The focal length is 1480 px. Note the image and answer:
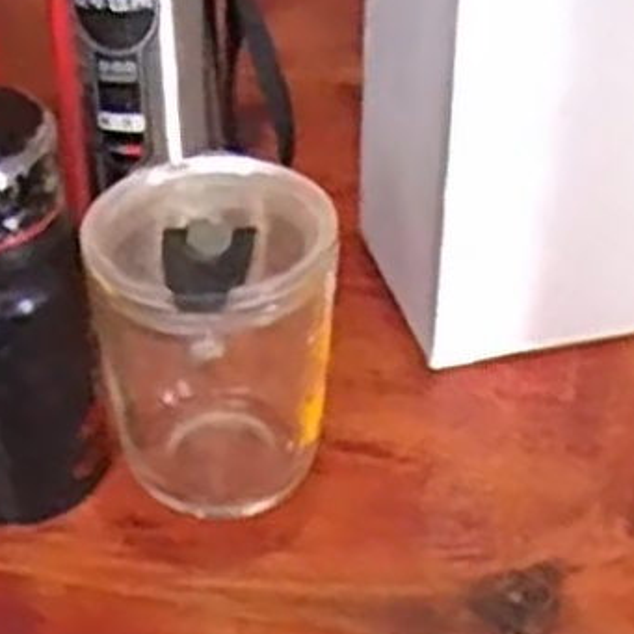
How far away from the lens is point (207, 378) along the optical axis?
1.953 ft

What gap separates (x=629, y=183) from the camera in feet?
1.93

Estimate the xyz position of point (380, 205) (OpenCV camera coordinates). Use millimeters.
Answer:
(27, -49, 660)

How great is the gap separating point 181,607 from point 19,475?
0.08m

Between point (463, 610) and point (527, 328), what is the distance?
0.471 ft

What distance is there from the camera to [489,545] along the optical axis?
55.0 centimetres

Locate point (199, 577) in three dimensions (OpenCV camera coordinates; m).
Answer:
(-0.043, 0.096, 0.539)

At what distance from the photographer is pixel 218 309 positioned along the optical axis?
485 millimetres

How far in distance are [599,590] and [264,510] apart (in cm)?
12.6

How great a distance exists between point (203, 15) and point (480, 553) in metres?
0.23

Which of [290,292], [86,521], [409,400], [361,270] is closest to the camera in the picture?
[290,292]

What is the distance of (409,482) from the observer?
575mm

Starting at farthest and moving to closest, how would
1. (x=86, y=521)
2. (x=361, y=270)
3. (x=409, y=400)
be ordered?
(x=361, y=270) → (x=409, y=400) → (x=86, y=521)

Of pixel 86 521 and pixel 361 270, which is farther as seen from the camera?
pixel 361 270

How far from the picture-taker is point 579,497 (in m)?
0.57

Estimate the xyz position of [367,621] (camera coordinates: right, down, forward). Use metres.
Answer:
(0.018, 0.108, 0.522)

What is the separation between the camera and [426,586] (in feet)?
1.76

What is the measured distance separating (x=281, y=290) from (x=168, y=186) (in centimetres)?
7.2

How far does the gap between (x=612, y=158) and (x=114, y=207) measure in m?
0.19

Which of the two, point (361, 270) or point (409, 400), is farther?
point (361, 270)

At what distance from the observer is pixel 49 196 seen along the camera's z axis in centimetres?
48.3

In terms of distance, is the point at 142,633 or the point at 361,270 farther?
the point at 361,270

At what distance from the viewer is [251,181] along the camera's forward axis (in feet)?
1.75
